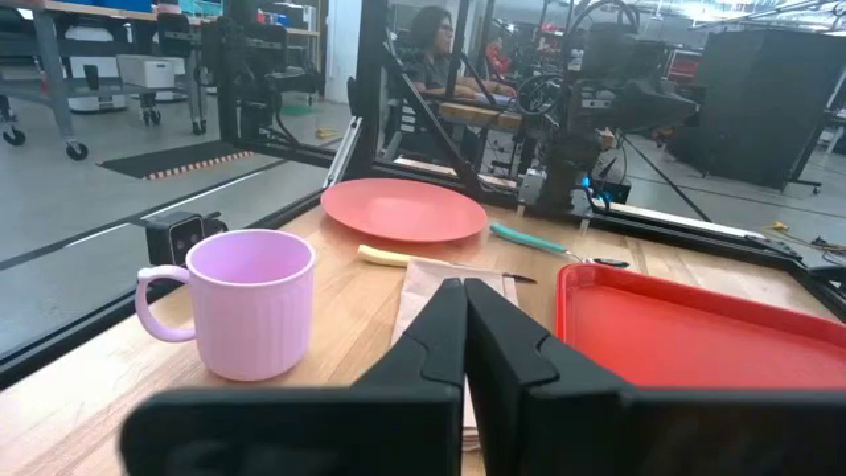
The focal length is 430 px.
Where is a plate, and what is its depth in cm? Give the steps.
Pixel: (403, 210)
Endpoints: (321, 200), (485, 220)
Apparent span = √((485 − 321)² + (220 − 200)²) = 165 px
Real span ≈ 24.0 cm
Depth = focal length × real span / apparent span = 430 × 24.0 / 165 = 62.5 cm
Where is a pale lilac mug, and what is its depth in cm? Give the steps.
Pixel: (247, 351)
Endpoints: (135, 305), (312, 305)
Apparent span = 312 − 135 = 177 px
Real span ≈ 12.0 cm
Depth = focal length × real span / apparent span = 430 × 12.0 / 177 = 29.2 cm
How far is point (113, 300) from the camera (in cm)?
37.9
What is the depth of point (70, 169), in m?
2.744
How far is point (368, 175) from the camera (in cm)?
80.6
